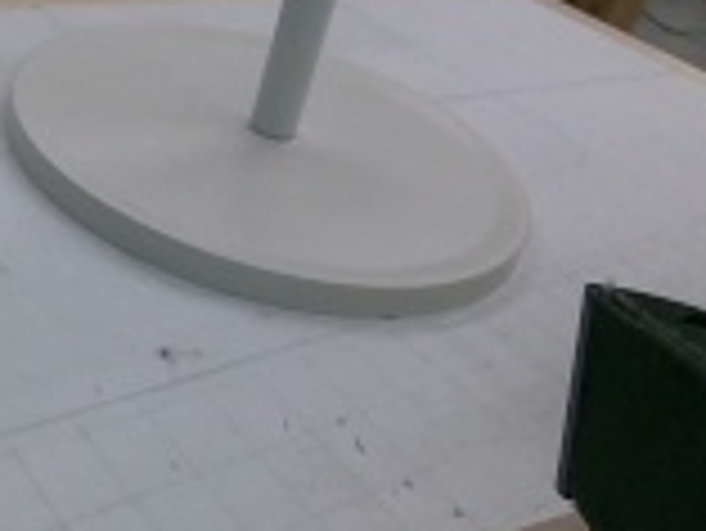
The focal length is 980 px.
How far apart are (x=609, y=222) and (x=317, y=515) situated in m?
0.246

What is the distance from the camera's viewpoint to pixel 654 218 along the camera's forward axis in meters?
0.466

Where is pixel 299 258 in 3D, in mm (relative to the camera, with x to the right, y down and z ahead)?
(-18, -2, 320)

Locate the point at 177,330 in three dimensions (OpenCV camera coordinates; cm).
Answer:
(-5.2, 1.9, 28.5)

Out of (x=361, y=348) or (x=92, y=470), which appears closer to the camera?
(x=92, y=470)

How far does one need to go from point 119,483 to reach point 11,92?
0.188 meters

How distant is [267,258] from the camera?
313mm

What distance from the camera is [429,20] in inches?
24.45

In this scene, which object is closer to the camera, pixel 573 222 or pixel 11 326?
pixel 11 326

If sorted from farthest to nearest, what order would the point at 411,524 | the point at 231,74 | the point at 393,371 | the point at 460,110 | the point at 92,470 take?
the point at 460,110
the point at 231,74
the point at 393,371
the point at 411,524
the point at 92,470

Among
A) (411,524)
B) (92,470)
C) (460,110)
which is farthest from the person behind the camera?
(460,110)

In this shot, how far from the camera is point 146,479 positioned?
0.232 m

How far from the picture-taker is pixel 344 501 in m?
0.250

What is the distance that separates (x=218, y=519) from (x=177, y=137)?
177mm

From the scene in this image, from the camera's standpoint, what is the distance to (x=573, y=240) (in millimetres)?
420

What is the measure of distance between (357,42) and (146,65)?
0.558 feet

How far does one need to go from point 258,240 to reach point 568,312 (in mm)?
119

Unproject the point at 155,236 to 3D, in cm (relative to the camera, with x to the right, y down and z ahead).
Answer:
(-6.3, -0.9, 30.6)

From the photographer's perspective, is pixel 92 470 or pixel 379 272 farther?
pixel 379 272

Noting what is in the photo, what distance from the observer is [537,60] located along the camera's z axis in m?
0.618

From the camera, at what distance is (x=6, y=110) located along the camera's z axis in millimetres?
365

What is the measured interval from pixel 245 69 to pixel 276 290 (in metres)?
0.162

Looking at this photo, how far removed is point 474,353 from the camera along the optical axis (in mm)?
327
